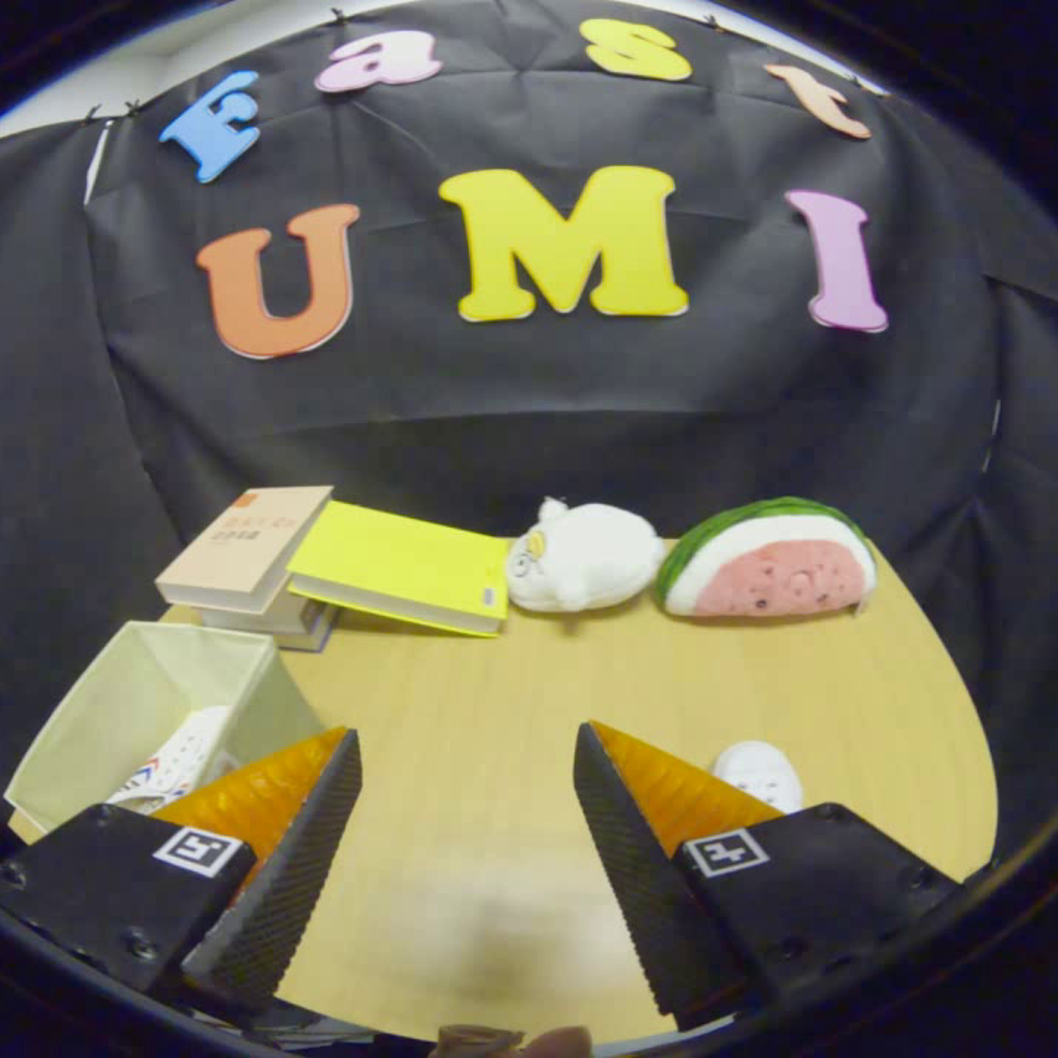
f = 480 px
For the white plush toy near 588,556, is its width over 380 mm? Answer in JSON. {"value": false}
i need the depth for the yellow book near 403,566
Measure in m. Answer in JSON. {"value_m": 0.554}
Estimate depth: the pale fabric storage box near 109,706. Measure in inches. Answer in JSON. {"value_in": 13.0}
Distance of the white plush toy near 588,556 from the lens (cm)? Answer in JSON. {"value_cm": 51.7}
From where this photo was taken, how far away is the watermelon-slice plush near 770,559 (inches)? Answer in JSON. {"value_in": 17.4}
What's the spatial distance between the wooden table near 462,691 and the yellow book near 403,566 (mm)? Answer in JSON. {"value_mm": 181}
